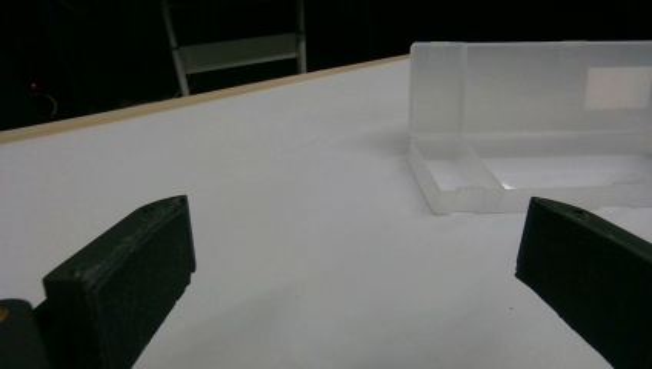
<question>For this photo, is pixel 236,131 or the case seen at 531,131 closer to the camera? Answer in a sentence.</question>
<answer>Looking at pixel 236,131 and the case seen at 531,131, what sits nearer the lens is the case seen at 531,131.</answer>
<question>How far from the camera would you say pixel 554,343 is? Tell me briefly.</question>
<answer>The distance from the camera to pixel 554,343 is 14.9 centimetres.</answer>
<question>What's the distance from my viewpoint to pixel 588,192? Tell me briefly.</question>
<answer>The distance between the lens and pixel 588,192 is 22.1 centimetres.</answer>
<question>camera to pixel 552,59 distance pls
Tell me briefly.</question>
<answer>The z-distance from the camera to pixel 552,59 is 26.0 centimetres.</answer>
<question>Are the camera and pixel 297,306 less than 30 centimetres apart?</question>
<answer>Yep</answer>
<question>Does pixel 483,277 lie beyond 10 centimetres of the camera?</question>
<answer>Yep</answer>
